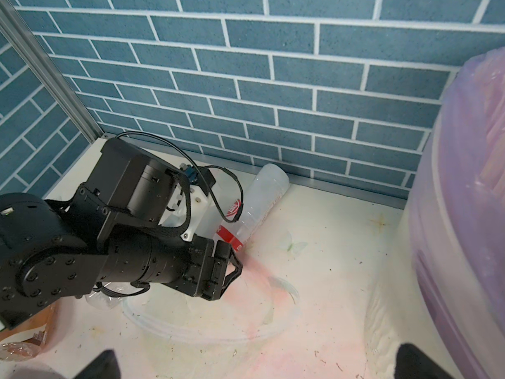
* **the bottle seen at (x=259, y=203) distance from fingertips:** 37 centimetres
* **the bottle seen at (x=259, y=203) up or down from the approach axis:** down
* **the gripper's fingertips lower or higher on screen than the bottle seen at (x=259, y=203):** lower
